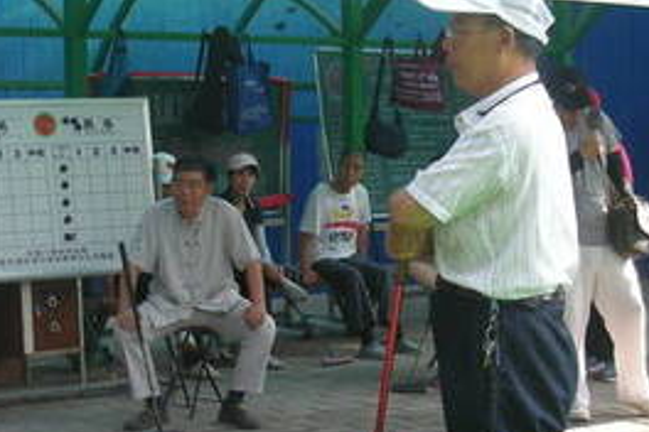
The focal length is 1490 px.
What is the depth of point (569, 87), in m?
6.775
